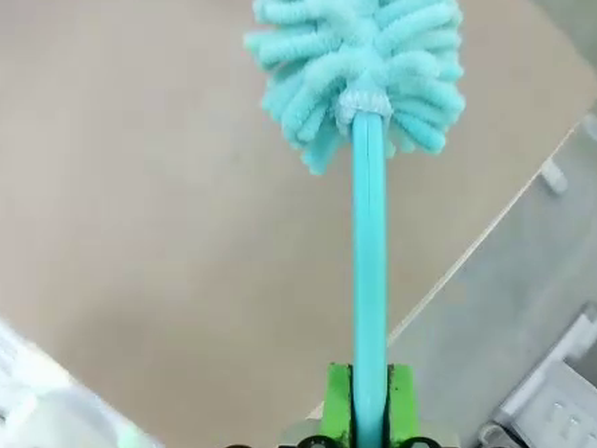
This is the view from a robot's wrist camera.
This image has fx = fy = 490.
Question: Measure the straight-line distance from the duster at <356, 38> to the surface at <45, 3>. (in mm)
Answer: 408 millimeters

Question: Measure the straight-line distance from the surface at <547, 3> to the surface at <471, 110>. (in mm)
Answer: 1155 millimeters

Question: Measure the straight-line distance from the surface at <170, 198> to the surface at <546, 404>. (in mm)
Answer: 1354 millimeters

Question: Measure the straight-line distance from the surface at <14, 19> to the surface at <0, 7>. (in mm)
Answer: 26 millimeters

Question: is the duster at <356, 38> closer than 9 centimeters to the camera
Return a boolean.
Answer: false

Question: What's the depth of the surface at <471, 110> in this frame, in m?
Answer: 0.428 meters

